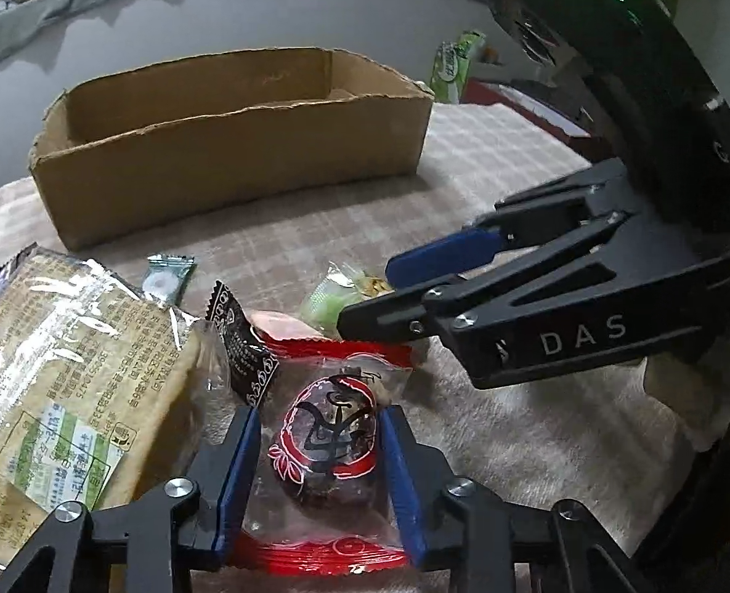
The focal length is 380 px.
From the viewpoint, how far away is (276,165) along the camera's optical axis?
0.674 ft

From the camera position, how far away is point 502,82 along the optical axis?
86.2 centimetres

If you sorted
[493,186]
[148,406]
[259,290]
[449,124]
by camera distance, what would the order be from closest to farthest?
[148,406] → [259,290] → [493,186] → [449,124]

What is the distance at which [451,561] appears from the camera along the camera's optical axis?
2.48 inches

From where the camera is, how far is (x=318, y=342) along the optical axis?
13.1 cm

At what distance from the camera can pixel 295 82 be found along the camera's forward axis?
0.323 metres

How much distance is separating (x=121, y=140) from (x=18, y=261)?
0.278ft

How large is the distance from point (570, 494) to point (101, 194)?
259 millimetres

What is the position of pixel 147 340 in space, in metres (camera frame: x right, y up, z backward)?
(-0.065, -0.013, -0.100)

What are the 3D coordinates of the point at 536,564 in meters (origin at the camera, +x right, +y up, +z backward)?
(0.041, -0.058, -0.063)

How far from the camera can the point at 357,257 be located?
199 millimetres

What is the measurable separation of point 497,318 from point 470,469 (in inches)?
2.96

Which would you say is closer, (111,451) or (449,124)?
(111,451)

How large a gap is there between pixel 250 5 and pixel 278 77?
41.6 cm

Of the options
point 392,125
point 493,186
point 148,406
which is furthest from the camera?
point 493,186

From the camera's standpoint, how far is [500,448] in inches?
5.27

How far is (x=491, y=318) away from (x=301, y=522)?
0.072 m

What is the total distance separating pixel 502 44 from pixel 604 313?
1179mm

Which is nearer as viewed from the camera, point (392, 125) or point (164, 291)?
point (164, 291)

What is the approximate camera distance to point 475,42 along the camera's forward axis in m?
0.773

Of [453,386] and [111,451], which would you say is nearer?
[111,451]

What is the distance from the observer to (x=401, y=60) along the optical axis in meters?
0.794

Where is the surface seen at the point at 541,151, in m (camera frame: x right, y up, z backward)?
(0.201, 0.163, -0.372)
